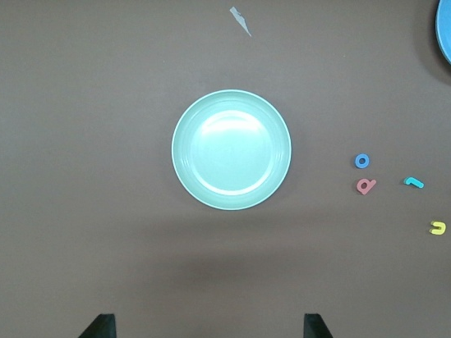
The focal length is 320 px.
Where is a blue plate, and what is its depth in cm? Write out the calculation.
Pixel: (231, 143)
Edge pixels: (231, 90), (231, 209)
Apparent size = 209 - 90 = 119 px
Real size ≈ 19.7 cm
Depth = focal length · real size / apparent size = 320 · 19.7 / 119 = 53.0 cm
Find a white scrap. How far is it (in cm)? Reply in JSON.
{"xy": [243, 24], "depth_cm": 52.2}
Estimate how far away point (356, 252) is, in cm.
58.3
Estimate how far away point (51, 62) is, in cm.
52.6
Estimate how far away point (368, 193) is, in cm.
56.7
